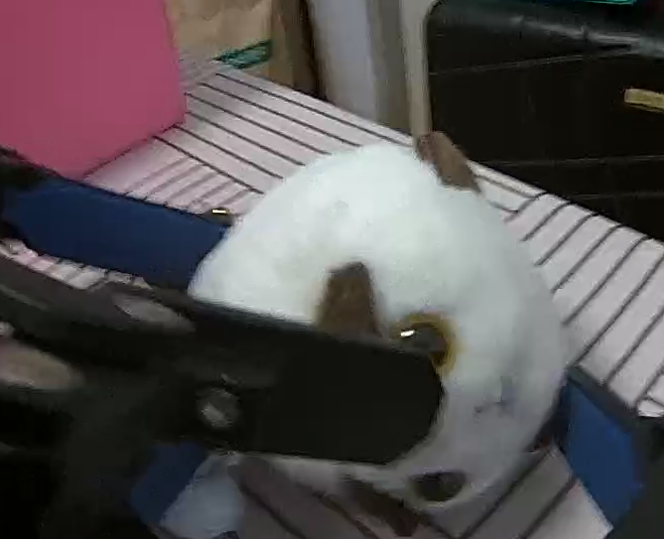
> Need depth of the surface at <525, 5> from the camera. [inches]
29 in
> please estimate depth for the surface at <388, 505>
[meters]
0.14 m
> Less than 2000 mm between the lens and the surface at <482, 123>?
Yep
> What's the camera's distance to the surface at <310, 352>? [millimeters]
96 mm
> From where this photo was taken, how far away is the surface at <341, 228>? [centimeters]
12 cm
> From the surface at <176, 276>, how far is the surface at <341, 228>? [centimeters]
6 cm
